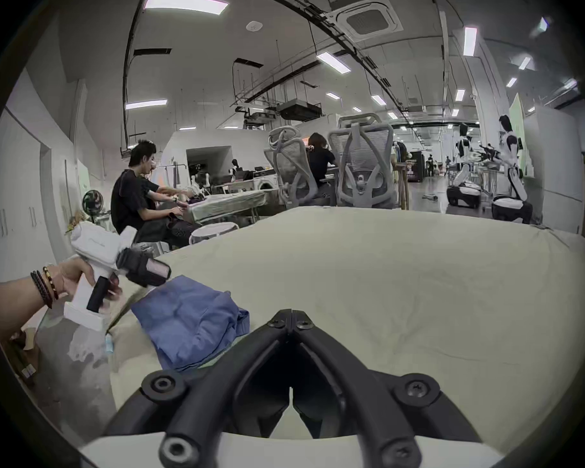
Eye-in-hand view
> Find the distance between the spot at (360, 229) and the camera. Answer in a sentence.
Relative to the camera, the spot at (360, 229) sits at a depth of 2.1ft.
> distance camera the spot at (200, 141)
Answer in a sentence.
From the viewpoint of this photo, the spot at (200, 141) is 17.6ft away.
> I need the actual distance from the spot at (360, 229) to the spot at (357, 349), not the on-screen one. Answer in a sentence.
The 3D distance between the spot at (360, 229) and the spot at (357, 349) comes to 1.7ft.
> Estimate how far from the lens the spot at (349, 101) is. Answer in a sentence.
From the look of it, the spot at (349, 101) is 18.3ft from the camera.
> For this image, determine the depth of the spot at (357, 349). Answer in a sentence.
From the look of it, the spot at (357, 349) is 0.7ft from the camera.
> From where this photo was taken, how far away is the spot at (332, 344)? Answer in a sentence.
The camera is separated from the spot at (332, 344) by 0.2ft.
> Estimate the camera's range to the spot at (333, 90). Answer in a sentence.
From the lens, the spot at (333, 90) is about 17.6ft away.
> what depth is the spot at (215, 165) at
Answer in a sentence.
From the lens, the spot at (215, 165) is about 19.7ft away.
